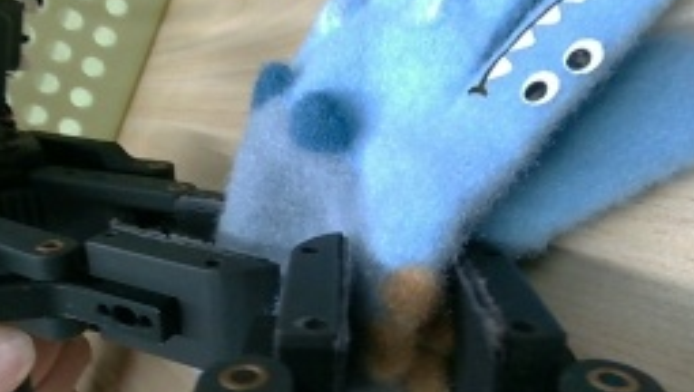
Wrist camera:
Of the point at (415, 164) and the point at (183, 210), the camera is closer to the point at (415, 164).
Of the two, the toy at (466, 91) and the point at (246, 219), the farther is the point at (246, 219).
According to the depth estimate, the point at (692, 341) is 8 centimeters from the camera.
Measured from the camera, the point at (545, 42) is 8 centimeters away.
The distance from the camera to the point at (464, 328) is 8 centimeters.
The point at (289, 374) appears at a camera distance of 6 centimeters.
